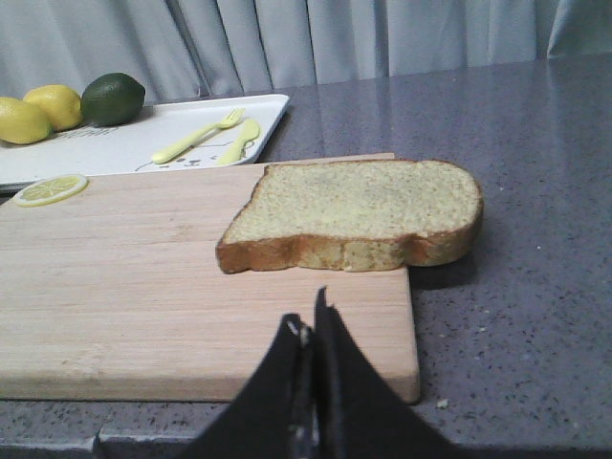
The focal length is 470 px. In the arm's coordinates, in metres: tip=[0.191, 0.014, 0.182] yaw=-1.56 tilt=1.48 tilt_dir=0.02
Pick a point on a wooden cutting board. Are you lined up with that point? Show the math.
Wooden cutting board: pixel (125, 288)
Spot straight below the gripper: below the picture
Gap right in the picture ≈ -0.110 m
Gap up in the picture ≈ 0.127 m
Picture right, in the arm's axes = (cos(yaw), sin(yaw)) = (cos(-1.56), sin(-1.56)) = (0.011, -1.000)
Picture up, in the arm's axes = (-sin(yaw), cos(yaw)) = (1.000, 0.011)
Move = gap right × picture right + gap up × picture up = -0.110 × (0.011, -1.000) + 0.127 × (1.000, 0.011) = (0.126, 0.111) m
New position = tip + move = (0.191, 0.014) + (0.126, 0.111) = (0.317, 0.125) m
Length of the move = √(0.126² + 0.111²) = 0.168 m
Lined up (within 0.02 m)? 0.168 ≥ 0.02, so no
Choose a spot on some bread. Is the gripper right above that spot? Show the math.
Bread: pixel (359, 215)
Spot straight below the gripper: below the picture
Gap right in the picture ≈ 0.024 m
Gap up in the picture ≈ 0.152 m
Picture right, in the arm's axes = (cos(yaw), sin(yaw)) = (cos(-1.56), sin(-1.56)) = (0.011, -1.000)
Picture up, in the arm's axes = (-sin(yaw), cos(yaw)) = (1.000, 0.011)
Move = gap right × picture right + gap up × picture up = 0.024 × (0.011, -1.000) + 0.152 × (1.000, 0.011) = (0.152, -0.022) m
New position = tip + move = (0.191, 0.014) + (0.152, -0.022) = (0.343, -0.008) m
Length of the move = √(0.152² + (-0.022)²) = 0.154 m
Lined up (within 0.02 m)? 0.154 ≥ 0.02, so no
